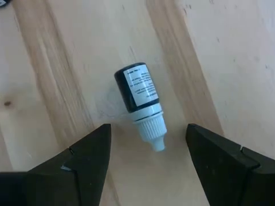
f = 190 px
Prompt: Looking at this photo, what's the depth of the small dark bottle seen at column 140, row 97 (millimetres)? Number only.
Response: 96

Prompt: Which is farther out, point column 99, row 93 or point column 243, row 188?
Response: point column 99, row 93

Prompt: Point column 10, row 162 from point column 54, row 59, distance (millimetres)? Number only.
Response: 72

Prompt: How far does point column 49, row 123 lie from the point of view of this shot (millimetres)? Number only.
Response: 117

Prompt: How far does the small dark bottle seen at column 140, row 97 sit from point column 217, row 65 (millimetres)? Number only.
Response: 53

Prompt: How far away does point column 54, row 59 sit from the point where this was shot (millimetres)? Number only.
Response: 117

